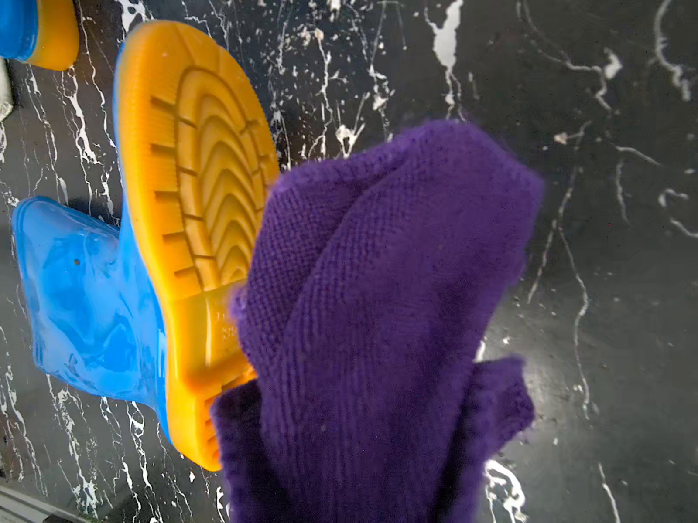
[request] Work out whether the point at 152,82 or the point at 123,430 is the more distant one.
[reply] the point at 123,430
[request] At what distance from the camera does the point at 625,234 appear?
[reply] about 12.9 centimeters
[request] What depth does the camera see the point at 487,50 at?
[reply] about 14.1 centimeters
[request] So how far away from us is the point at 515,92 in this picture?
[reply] about 13.9 centimeters
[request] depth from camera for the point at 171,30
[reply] about 12.0 centimeters
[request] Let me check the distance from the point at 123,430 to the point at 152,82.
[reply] about 34.0 centimeters
